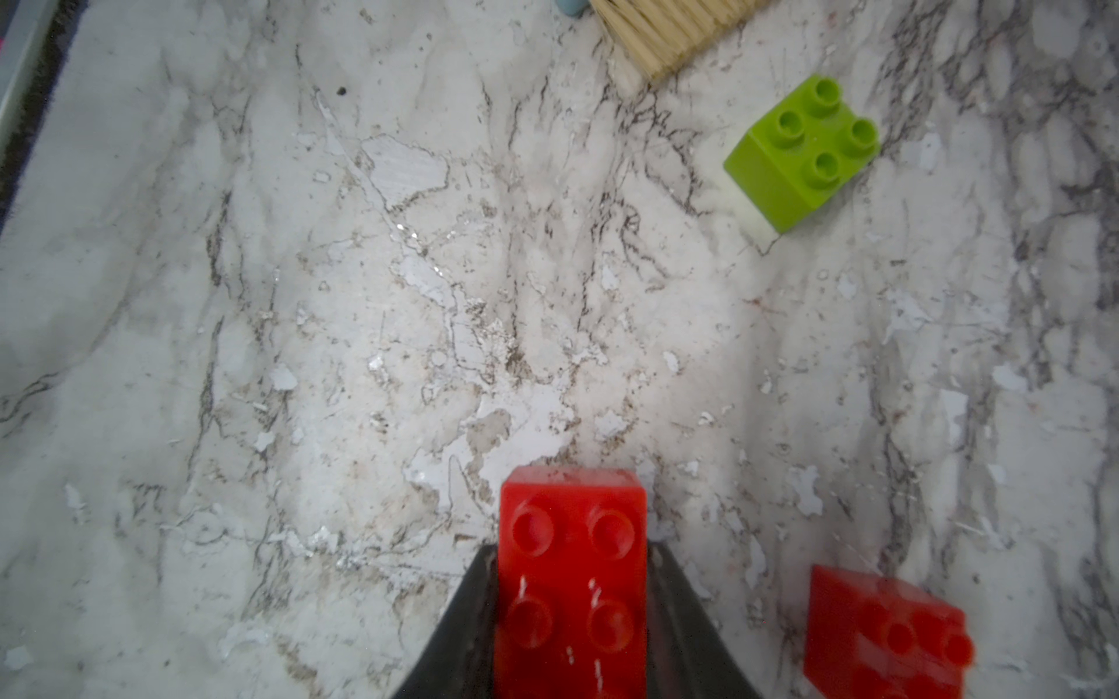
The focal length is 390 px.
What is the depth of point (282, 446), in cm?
12.3
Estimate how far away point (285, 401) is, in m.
0.12
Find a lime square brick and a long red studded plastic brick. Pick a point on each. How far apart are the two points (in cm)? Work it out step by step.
Lime square brick: at (810, 144), depth ≈ 12.3 cm
Long red studded plastic brick: at (569, 642), depth ≈ 7.7 cm
Offset in the image plane ≈ 13.7 cm
Depth offset = 12.3 - 7.7 = 4.6 cm
Distance = √(offset in the image plane² + depth offset²) = √(13.7² + 4.6²) = 14.5 cm
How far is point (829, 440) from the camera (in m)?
0.13
